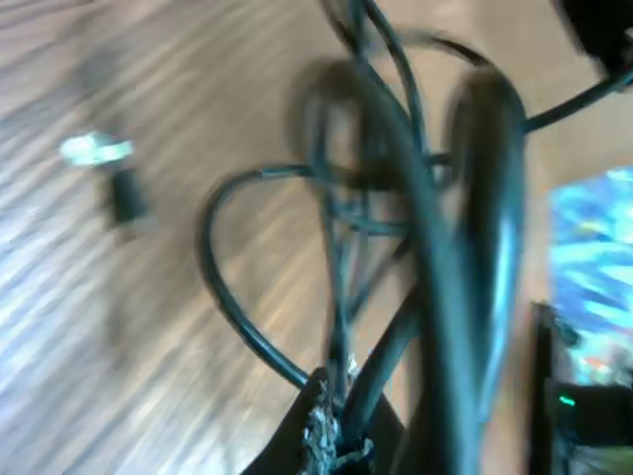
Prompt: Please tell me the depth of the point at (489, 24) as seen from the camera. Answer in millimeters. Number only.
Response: 730

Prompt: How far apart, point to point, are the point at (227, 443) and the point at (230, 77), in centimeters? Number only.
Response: 19.0

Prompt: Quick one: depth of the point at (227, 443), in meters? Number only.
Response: 0.188

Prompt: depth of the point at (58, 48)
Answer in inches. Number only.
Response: 7.1

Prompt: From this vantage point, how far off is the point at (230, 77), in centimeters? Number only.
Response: 24.7

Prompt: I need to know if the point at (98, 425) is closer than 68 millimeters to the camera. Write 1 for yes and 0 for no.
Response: 0

